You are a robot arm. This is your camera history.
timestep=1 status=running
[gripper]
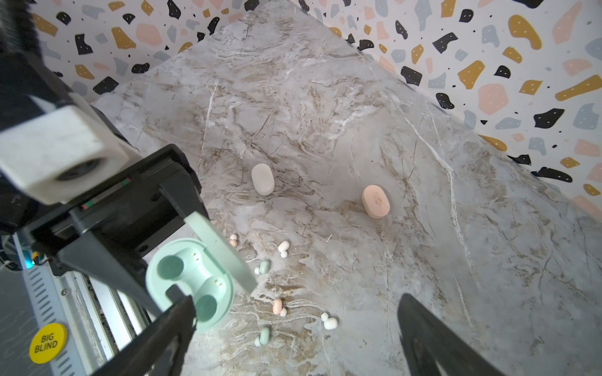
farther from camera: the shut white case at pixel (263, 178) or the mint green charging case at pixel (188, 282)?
The shut white case
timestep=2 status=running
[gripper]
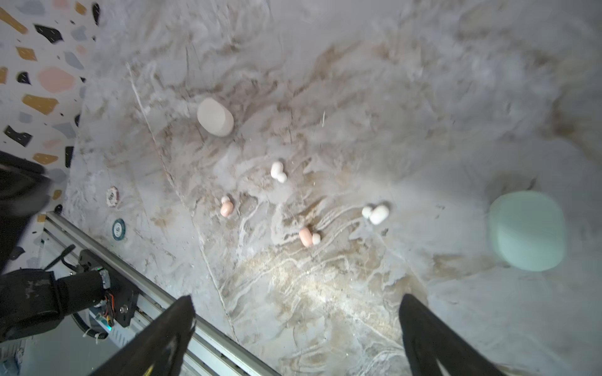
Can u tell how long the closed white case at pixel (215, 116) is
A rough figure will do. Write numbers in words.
Six centimetres
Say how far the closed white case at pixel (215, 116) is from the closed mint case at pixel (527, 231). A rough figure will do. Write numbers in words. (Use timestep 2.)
Thirty-six centimetres
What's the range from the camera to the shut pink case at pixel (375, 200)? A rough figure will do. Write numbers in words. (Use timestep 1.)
Thirty-nine centimetres
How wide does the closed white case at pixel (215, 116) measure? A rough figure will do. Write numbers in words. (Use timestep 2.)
Four centimetres
